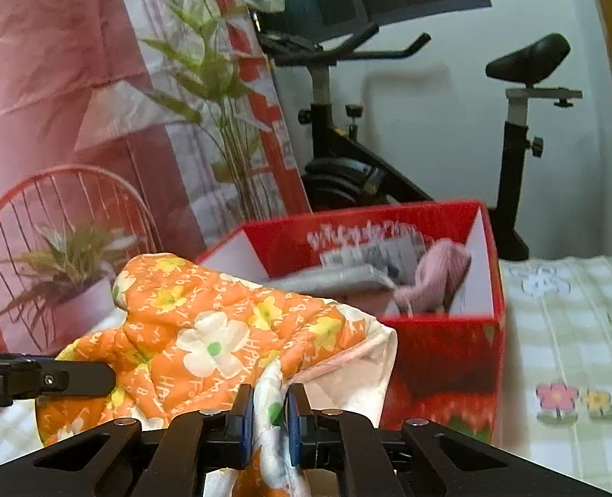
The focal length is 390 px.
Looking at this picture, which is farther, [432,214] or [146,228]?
[146,228]

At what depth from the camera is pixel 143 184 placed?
794mm

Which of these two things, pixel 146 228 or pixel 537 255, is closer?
pixel 146 228

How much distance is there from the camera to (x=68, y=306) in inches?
25.91

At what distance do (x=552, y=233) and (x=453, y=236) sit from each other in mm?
984

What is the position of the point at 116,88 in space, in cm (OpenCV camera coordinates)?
(-39.3, -35.7, 72.3)

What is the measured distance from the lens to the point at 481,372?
0.712 ft

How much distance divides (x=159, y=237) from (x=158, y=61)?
42.1cm

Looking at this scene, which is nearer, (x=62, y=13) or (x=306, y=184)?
(x=62, y=13)

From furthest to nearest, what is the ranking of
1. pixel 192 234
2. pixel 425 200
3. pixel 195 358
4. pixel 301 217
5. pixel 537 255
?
1. pixel 537 255
2. pixel 425 200
3. pixel 192 234
4. pixel 301 217
5. pixel 195 358

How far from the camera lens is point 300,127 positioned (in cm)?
129.3

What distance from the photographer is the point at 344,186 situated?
120.7 cm

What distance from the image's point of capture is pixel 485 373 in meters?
0.216

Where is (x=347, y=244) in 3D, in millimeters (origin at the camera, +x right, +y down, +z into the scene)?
(49, -5, 468)

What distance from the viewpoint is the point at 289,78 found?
1.282 metres

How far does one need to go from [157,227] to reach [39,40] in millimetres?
505

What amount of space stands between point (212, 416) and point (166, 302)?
10.4 centimetres

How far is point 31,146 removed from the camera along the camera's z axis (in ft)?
1.935

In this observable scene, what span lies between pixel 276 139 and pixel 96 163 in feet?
1.758

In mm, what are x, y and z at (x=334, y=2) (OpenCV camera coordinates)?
(138, -1016, 1383)

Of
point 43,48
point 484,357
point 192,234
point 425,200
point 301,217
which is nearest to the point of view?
point 484,357

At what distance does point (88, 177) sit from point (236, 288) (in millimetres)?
666

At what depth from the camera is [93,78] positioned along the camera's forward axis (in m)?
0.679
